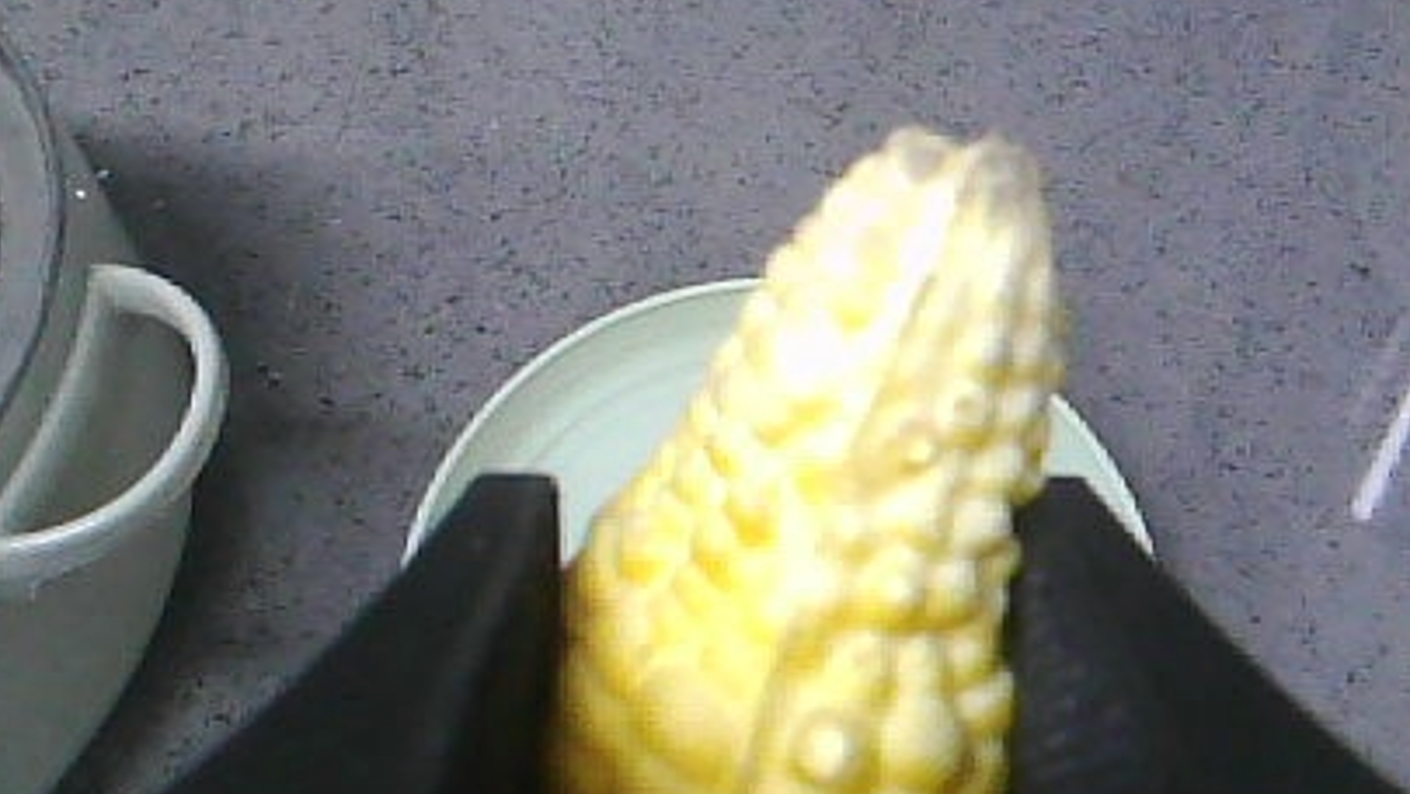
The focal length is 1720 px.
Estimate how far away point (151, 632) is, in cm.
43.5
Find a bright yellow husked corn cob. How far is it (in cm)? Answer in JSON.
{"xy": [781, 722], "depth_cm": 10.3}
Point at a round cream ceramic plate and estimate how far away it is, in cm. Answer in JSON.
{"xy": [597, 402], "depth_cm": 50.2}
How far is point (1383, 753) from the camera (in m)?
0.457
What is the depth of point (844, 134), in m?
0.584
